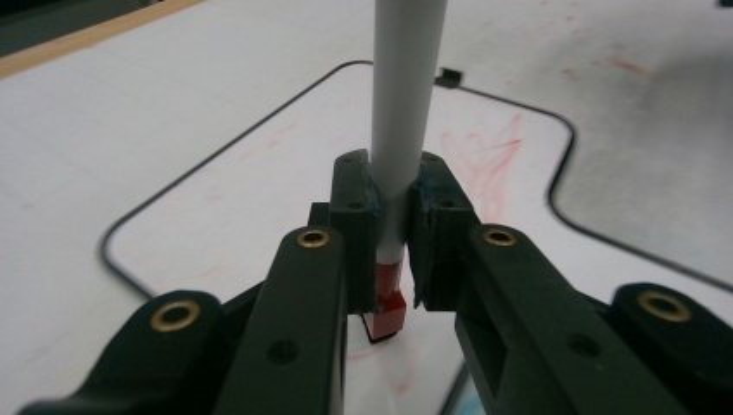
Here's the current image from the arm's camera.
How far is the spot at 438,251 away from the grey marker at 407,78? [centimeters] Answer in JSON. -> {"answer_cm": 3.7}
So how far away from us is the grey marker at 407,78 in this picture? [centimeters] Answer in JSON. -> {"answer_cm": 7.3}
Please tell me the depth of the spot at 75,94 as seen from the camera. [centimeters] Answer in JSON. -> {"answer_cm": 25.6}
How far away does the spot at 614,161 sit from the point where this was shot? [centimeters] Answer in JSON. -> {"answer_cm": 19.7}
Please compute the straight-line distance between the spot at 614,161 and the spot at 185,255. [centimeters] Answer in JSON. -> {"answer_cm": 21.5}
